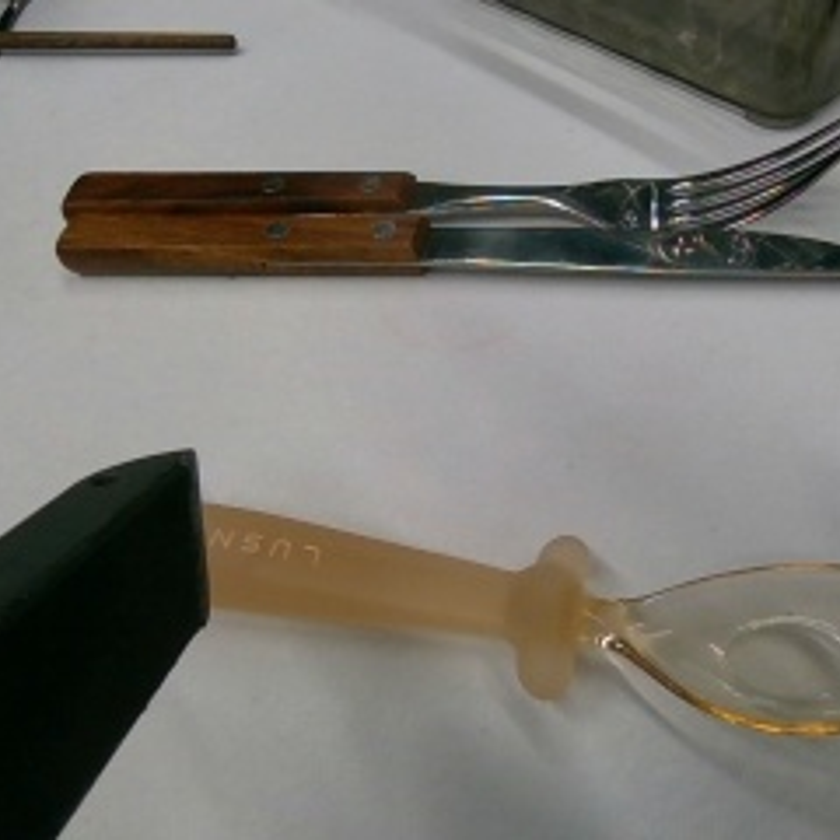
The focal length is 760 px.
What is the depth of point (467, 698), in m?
0.123
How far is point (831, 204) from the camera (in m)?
0.182
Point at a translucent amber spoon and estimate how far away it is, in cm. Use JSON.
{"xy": [792, 645], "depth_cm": 12.1}
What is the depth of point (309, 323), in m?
0.179
